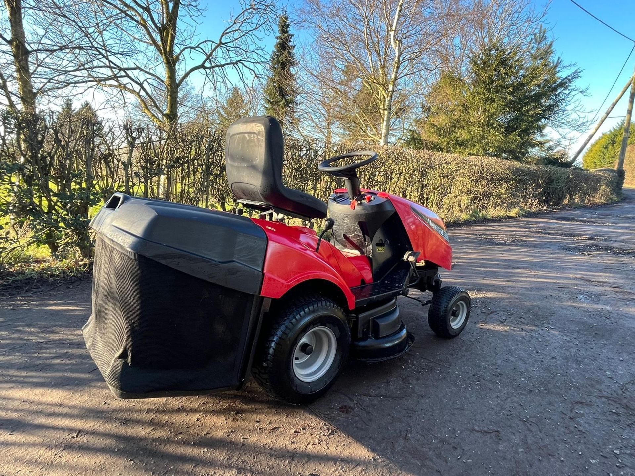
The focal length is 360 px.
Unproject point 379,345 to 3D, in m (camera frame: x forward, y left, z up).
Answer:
(2.44, -0.42, -0.73)

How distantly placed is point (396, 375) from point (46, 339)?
279cm

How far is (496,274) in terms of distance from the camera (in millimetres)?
5340

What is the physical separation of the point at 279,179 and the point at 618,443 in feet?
8.08

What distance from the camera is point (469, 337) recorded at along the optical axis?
3328 millimetres

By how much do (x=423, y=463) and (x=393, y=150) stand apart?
26.3 ft

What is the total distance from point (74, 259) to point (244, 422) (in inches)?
141

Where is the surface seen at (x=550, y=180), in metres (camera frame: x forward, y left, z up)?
(15.10, -9.75, 2.42)

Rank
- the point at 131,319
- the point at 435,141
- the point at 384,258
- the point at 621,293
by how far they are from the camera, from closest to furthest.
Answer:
1. the point at 131,319
2. the point at 384,258
3. the point at 621,293
4. the point at 435,141

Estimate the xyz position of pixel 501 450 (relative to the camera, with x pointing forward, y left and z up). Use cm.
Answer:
(198, -101, -117)

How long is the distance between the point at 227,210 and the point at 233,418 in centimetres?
473

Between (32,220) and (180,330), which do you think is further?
(32,220)

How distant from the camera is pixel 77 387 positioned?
7.67ft

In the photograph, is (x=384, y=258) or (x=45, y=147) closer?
(x=384, y=258)

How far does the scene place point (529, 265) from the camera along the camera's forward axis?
19.6 feet

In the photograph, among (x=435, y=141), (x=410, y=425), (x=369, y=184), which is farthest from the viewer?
(x=435, y=141)

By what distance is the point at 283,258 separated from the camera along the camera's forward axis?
76.0 inches

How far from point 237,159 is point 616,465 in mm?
2692

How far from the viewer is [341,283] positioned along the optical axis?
226 cm

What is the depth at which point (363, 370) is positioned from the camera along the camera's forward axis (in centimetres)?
267

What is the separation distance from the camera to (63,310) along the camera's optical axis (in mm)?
3467

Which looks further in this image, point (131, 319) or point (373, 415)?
point (373, 415)

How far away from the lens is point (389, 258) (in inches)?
120
